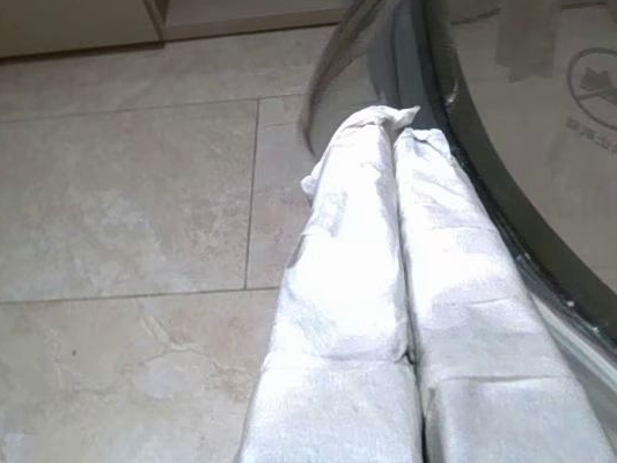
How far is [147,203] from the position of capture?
1186 mm

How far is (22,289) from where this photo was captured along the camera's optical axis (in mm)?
1163

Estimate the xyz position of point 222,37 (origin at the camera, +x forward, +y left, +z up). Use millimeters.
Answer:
(1360, 158, 355)

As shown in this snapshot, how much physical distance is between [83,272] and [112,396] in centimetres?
21.5

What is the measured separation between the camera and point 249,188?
1139mm

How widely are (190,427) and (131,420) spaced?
8.7 cm

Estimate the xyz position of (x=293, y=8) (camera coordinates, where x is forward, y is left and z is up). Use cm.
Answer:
(130.7, 2.8, 39.4)

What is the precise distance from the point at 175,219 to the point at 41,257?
0.746 feet

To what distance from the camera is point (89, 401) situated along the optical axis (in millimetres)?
1038

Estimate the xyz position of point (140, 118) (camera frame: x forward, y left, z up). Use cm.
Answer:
(129.6, 29.2, 19.6)

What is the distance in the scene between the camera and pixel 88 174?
1.256 meters

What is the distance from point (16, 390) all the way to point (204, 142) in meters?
0.464

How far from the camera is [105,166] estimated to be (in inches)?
49.38

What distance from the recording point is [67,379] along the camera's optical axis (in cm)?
106.3

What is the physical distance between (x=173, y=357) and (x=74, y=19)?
70.2 centimetres

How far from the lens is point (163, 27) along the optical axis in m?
1.379

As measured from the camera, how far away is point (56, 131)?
133.2 cm
